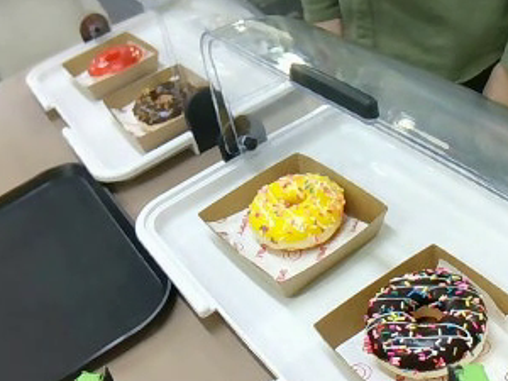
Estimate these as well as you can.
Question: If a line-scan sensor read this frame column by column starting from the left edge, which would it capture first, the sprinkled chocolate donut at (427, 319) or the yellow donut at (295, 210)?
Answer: the yellow donut

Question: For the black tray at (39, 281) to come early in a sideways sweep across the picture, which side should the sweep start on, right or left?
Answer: left

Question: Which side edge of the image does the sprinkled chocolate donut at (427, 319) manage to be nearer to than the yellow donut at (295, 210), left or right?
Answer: right

